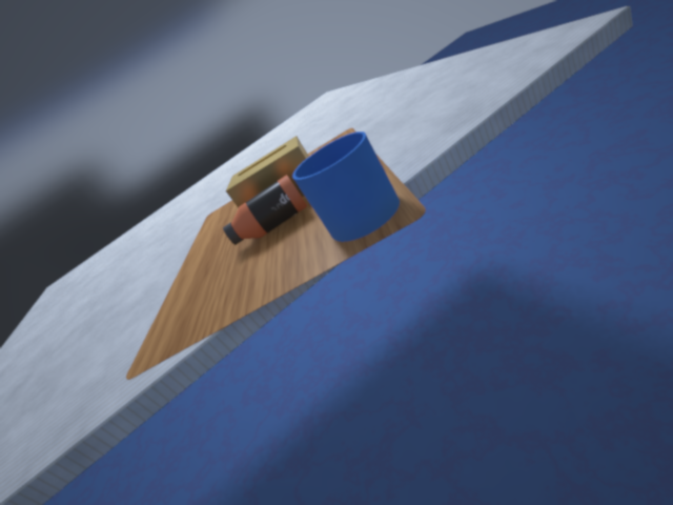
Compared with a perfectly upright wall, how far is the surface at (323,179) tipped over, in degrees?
0°
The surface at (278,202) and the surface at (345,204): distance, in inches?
6 inches
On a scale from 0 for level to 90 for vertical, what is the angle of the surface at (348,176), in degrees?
90°
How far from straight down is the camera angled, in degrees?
63°
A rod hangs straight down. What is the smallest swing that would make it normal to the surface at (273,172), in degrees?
90°
